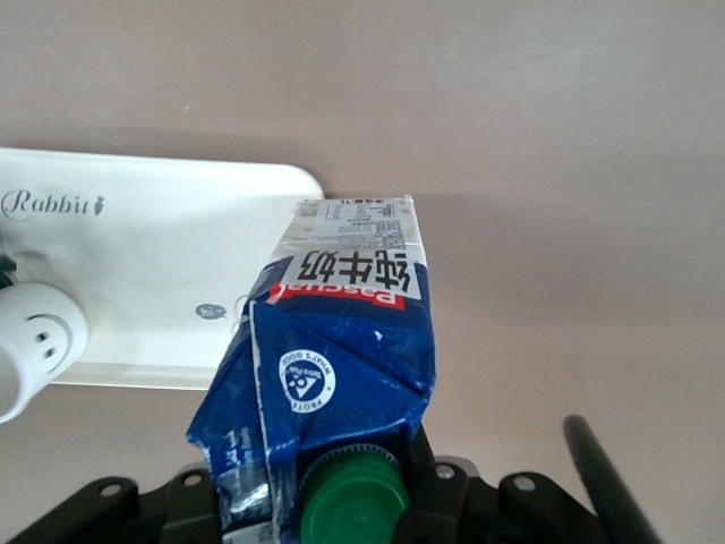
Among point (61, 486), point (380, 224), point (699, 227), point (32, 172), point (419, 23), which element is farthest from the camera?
point (61, 486)

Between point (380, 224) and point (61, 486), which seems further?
point (61, 486)

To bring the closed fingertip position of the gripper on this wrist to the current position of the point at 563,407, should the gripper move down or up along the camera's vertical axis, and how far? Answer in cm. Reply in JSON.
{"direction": "down", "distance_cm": 8.2}

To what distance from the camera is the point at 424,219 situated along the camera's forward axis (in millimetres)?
387

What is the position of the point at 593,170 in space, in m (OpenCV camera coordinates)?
(0.197, -0.089, 0.376)

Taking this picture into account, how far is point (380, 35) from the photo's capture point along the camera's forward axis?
33.6 cm

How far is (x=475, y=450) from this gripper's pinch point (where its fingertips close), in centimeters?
36.6

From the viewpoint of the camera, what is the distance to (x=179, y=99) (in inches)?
13.68

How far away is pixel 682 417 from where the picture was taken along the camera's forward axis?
0.47 meters

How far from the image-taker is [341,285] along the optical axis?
0.15 m

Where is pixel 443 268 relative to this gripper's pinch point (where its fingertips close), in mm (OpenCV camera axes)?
(83, -65, 240)

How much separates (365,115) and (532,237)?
18.4cm

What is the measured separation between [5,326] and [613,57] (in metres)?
0.51

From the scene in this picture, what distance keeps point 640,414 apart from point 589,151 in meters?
0.29

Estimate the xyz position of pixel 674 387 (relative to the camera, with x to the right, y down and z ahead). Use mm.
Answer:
(325, 119, 456)

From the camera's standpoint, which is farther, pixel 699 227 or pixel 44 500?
pixel 44 500

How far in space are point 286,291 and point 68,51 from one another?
1.080 ft

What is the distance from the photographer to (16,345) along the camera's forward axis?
0.32 m

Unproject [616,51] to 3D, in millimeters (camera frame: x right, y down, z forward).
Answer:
(200, -176, 344)

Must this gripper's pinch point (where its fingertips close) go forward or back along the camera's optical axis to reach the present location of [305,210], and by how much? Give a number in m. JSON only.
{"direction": "forward", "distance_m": 0.107}

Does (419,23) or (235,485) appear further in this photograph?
(419,23)

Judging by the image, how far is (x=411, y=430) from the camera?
12.0 centimetres

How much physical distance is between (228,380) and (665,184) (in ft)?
1.36

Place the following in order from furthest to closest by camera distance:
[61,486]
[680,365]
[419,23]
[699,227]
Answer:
[61,486] → [680,365] → [699,227] → [419,23]

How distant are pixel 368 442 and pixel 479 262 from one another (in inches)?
12.19

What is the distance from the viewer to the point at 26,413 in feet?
1.46

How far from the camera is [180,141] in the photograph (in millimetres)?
358
